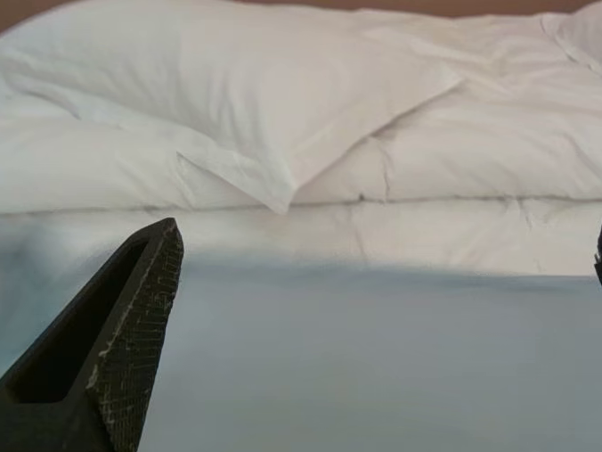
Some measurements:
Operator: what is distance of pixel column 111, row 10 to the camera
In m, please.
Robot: About 1.019 m
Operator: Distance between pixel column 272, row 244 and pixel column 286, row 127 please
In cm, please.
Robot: About 16.4 cm
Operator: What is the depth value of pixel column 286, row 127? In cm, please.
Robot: About 76.9 cm
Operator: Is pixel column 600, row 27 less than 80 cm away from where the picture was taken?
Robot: No
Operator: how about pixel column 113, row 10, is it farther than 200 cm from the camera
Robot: No
